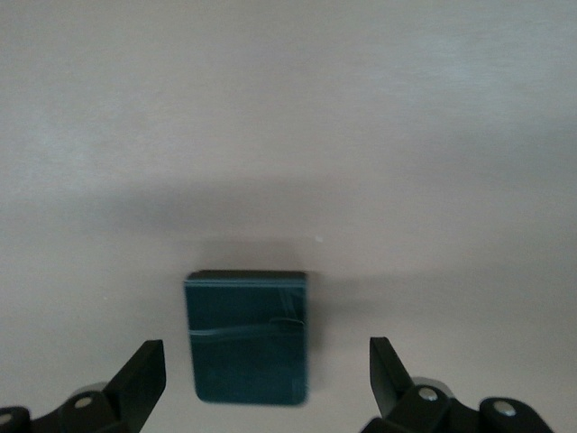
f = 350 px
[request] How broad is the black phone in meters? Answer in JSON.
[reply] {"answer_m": 0.069}
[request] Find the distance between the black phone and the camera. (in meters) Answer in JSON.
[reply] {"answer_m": 0.202}
